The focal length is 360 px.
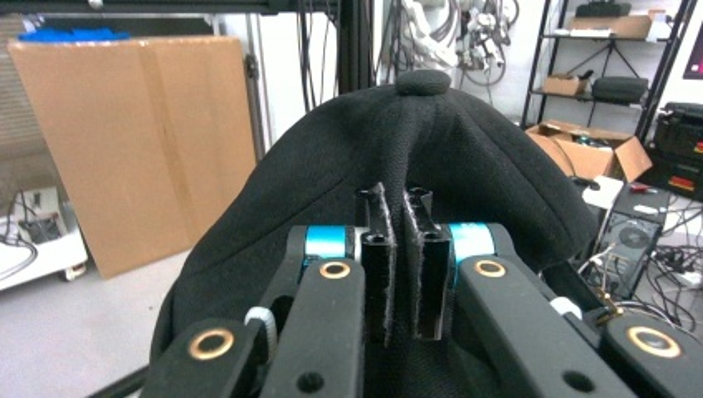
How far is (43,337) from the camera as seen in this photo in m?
1.265

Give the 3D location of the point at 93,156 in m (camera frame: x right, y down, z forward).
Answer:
(-0.972, -0.162, 1.350)

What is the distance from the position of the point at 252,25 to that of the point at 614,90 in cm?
210.7

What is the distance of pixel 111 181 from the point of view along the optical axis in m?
1.415

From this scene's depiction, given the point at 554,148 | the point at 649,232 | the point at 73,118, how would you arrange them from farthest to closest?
the point at 554,148, the point at 73,118, the point at 649,232

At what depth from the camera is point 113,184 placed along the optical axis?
4.674 feet

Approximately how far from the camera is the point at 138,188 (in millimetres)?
1480

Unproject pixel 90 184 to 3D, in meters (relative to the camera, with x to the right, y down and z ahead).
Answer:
(-1.006, -0.057, 1.380)

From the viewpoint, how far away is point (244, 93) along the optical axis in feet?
5.244

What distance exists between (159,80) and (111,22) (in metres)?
0.321

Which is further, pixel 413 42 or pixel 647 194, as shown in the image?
pixel 413 42

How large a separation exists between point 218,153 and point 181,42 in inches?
18.40

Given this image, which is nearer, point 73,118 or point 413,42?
point 73,118

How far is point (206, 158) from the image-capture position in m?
1.596

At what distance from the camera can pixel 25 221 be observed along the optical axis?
5.213 ft

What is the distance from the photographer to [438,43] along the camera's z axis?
225.8 centimetres

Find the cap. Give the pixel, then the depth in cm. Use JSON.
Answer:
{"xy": [465, 148], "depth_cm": 14.8}

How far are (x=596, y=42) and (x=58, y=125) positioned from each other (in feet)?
9.830
